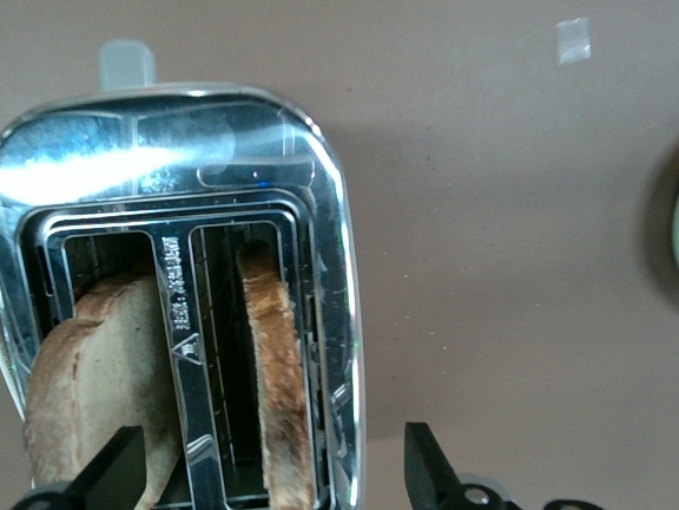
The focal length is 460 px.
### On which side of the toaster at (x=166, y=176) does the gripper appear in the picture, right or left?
Right.

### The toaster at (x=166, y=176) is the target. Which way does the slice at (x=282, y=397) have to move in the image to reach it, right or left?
Left.

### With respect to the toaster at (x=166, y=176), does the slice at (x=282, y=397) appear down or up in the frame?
Down.

